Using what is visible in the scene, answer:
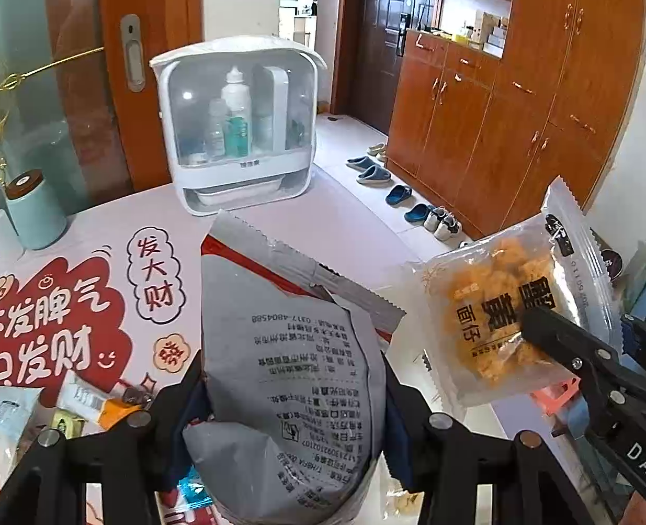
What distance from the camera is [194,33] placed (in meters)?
0.446

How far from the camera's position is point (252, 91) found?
465 millimetres

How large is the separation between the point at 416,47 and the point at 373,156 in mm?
954

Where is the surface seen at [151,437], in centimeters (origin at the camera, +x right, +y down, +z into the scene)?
(-4.2, 4.4, 6.4)

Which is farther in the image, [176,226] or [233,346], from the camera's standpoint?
[176,226]

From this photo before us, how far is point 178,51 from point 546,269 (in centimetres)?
50.9

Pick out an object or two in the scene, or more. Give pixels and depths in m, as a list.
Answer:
- large grey snack bag (283, 372): 0.083 m
- printed tablecloth (47, 331): 0.337 m
- white storage box (241, 132): 0.490 m

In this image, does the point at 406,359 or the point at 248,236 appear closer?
the point at 248,236

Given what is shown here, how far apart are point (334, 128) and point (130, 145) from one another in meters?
2.513

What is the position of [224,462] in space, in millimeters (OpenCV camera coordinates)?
(-23, 50, 66)

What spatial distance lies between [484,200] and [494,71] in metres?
0.728

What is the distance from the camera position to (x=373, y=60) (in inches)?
100.18

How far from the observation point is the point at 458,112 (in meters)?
1.575

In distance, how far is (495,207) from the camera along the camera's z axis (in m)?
1.587

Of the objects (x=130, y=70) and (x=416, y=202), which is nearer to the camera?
(x=130, y=70)

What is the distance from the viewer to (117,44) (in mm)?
392

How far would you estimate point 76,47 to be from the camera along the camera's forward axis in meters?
0.356

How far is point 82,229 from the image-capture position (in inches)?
19.58
